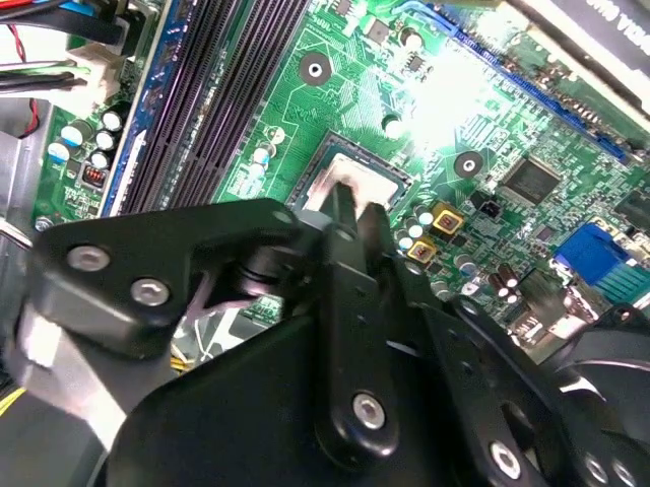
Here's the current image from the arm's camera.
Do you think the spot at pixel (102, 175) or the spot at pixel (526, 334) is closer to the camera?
The spot at pixel (102, 175)
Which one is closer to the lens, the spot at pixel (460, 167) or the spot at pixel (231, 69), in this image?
The spot at pixel (231, 69)
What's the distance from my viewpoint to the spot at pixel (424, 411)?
7.8 cm
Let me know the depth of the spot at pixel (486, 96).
15.6 cm
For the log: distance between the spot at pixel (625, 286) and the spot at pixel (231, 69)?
18.3 cm
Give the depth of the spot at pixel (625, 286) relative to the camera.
17.0 cm
